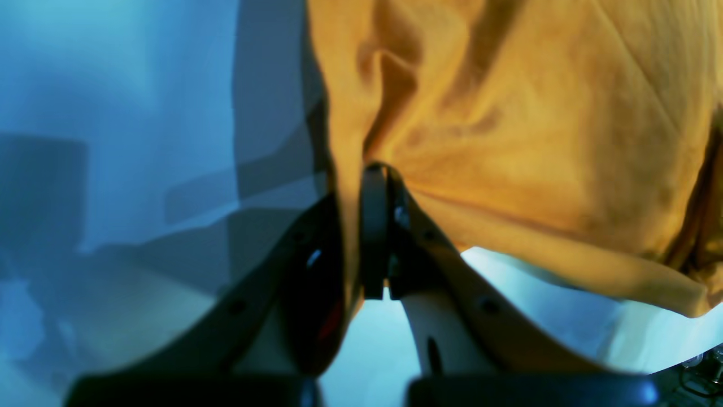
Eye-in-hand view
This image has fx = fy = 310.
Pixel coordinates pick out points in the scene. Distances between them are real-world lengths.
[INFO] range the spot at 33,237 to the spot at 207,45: 3.3 inches.
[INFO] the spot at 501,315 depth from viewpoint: 2.4 inches.
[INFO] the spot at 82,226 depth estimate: 4.0 inches.
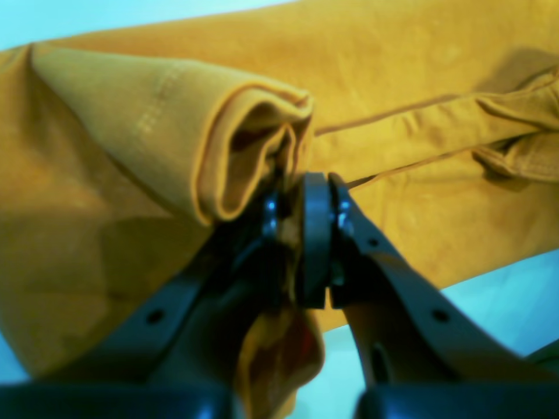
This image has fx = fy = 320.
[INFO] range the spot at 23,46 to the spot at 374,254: 6.1 inches.
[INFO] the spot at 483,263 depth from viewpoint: 7.5 inches.
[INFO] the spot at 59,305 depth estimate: 5.5 inches.
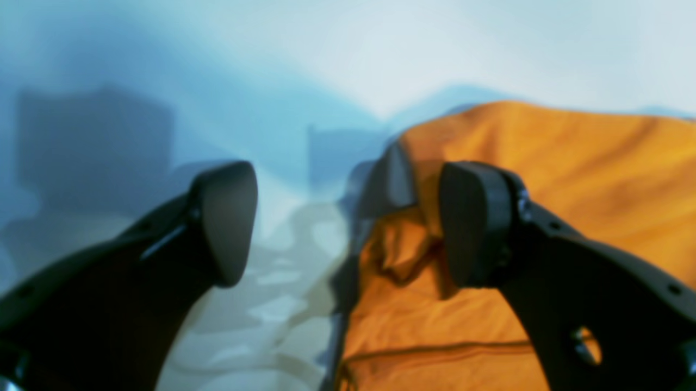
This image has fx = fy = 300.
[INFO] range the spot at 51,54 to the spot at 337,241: 5.3 inches.
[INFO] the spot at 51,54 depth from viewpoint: 4.0 inches.
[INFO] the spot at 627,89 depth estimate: 6.2 inches.
